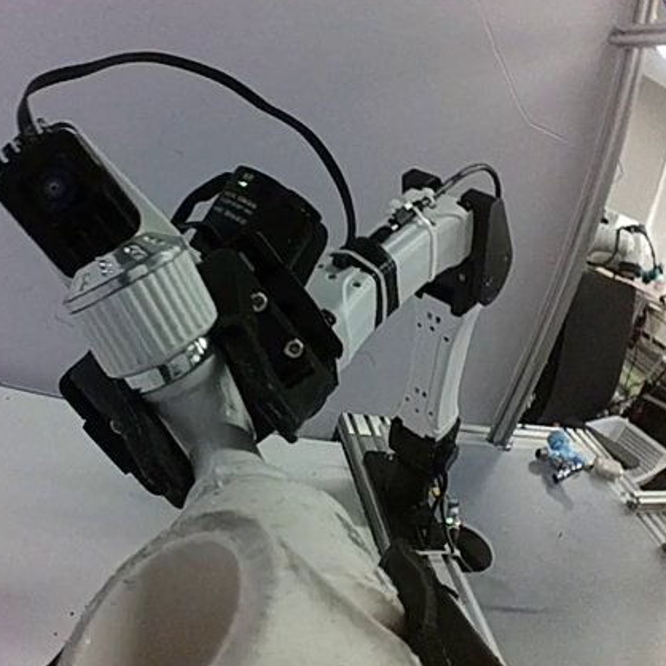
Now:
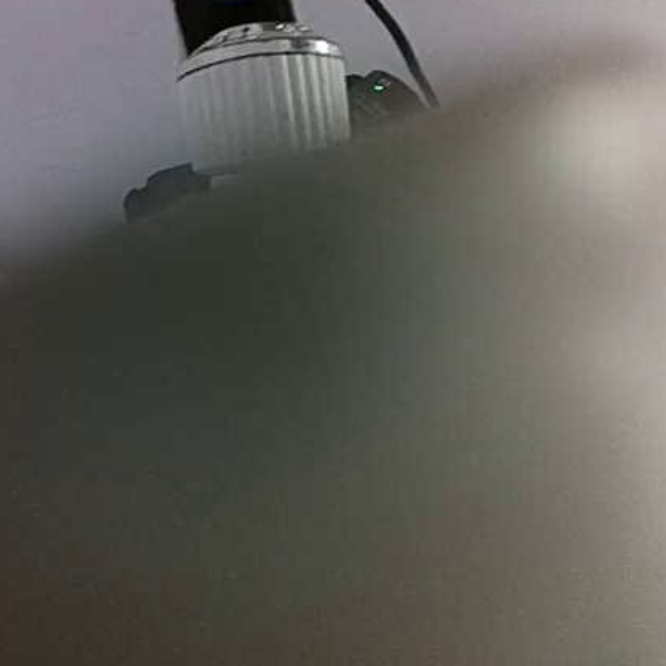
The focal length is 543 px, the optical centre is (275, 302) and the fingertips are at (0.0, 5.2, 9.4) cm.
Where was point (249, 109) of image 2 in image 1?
[132, 329]
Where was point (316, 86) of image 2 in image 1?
[173, 291]
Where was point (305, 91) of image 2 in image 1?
[166, 299]
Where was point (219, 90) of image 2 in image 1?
[103, 322]
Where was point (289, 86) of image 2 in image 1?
[153, 303]
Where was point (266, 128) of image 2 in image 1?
[151, 338]
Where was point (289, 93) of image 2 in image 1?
[155, 308]
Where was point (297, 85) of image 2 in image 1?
[159, 298]
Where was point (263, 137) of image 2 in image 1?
[151, 346]
